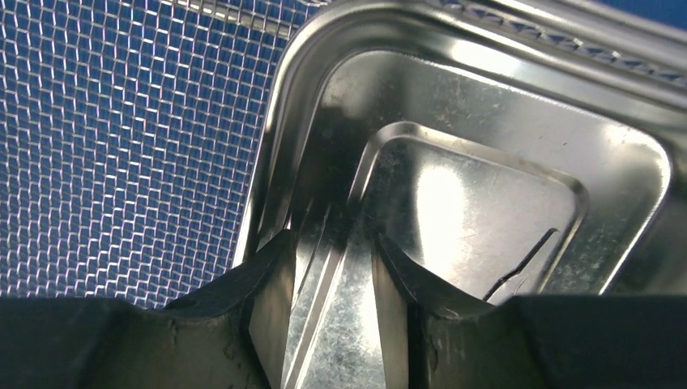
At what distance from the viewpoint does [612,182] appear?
140 mm

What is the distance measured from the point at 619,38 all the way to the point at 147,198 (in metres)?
0.195

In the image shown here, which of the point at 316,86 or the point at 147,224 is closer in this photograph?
the point at 316,86

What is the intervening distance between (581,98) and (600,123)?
0.013m

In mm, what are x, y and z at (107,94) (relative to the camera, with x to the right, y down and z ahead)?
(-97, -44, 145)

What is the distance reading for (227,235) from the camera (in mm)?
162

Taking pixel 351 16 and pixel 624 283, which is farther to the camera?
pixel 624 283

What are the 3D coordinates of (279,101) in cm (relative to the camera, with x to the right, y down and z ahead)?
(-2.3, -3.8, 13.6)

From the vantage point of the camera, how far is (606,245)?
0.147m

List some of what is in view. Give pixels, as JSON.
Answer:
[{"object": "mesh", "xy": [121, 146]}]

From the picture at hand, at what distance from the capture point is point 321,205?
0.501 ft

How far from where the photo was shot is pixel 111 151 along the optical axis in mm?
153

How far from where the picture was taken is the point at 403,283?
8.9 centimetres

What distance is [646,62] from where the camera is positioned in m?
0.123

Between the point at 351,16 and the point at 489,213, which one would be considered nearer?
the point at 351,16

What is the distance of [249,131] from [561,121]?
125 mm

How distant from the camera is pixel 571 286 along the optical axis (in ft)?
0.505

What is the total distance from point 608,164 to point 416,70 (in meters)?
0.087
